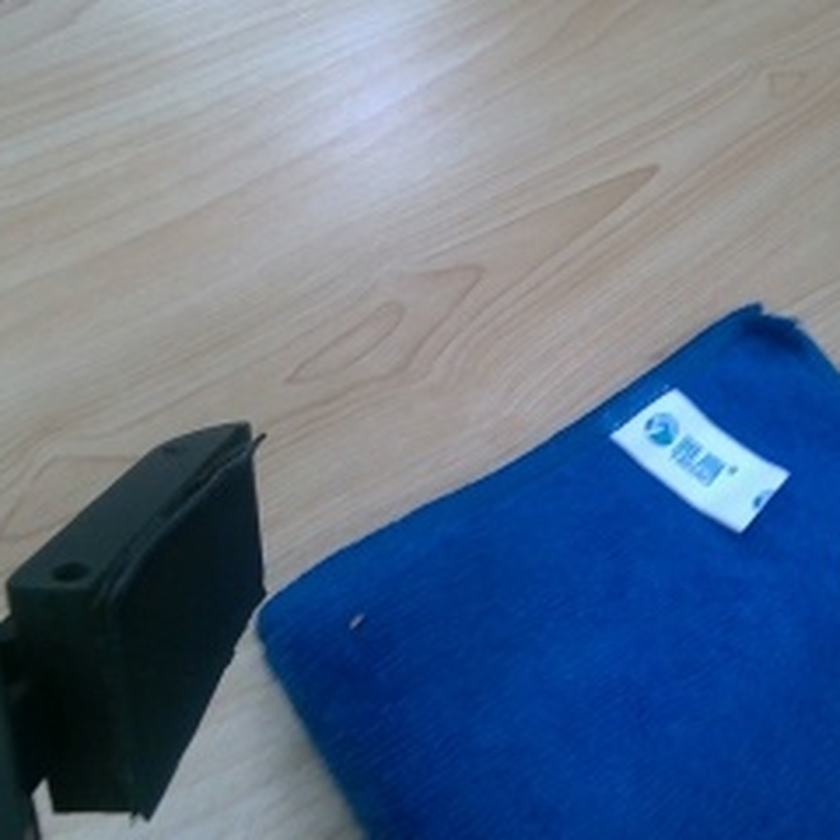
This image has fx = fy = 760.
For this image, determine the depth of the white tag. I need it in inches. Leave out the unit.
6.8
How long is the white tag, in inches? Leave out the unit.
1.4
How far back from the lens is the blue microfibre cloth, in inches? Leave out the unit.
5.8
